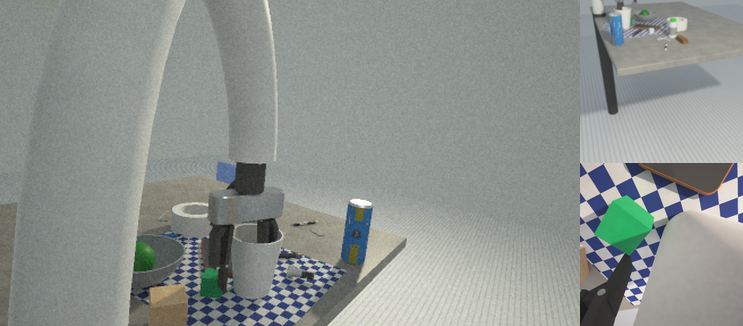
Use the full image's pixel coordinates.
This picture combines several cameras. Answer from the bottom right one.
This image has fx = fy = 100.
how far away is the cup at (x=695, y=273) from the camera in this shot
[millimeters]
26 mm
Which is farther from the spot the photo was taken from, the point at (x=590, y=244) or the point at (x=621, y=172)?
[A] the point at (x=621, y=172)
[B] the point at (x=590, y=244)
B
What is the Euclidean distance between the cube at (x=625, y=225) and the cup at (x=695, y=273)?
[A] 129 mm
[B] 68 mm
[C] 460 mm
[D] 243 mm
B
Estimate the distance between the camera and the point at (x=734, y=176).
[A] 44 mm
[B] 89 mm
B
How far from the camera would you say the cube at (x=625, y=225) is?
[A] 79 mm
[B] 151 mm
A
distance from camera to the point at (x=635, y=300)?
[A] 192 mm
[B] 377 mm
A
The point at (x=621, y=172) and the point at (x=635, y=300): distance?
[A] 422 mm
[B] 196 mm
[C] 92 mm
B
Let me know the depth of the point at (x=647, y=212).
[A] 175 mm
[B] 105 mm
B
